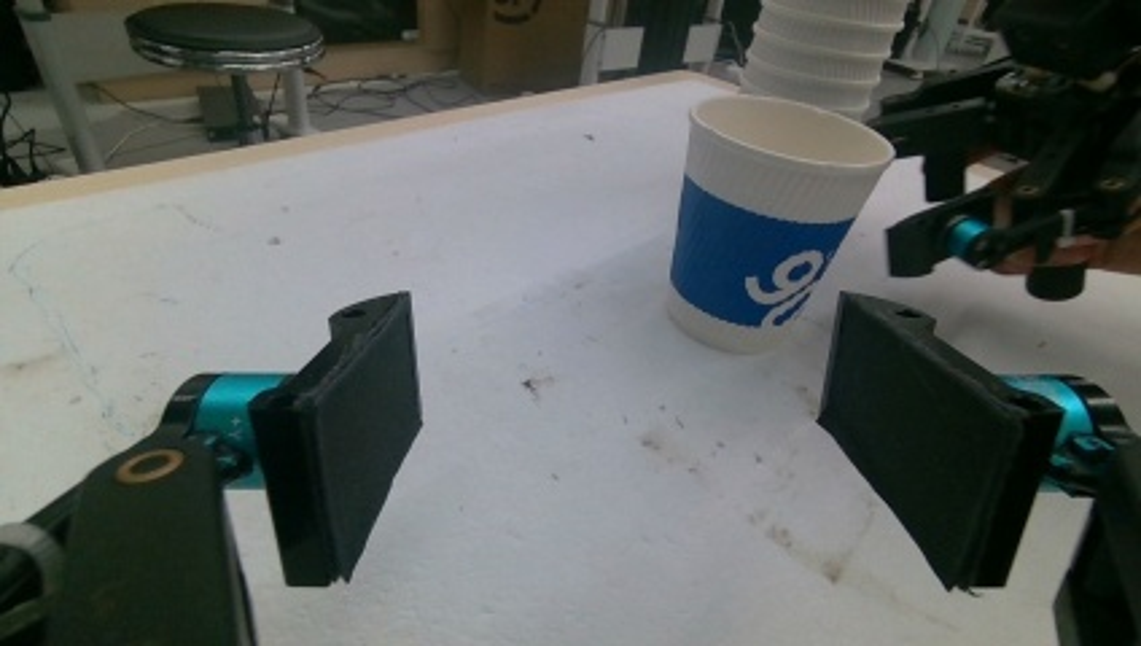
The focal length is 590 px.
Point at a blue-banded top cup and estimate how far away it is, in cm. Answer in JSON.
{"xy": [787, 162], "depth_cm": 20.3}
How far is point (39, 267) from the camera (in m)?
0.248
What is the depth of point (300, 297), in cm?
25.3
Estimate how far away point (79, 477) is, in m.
0.171
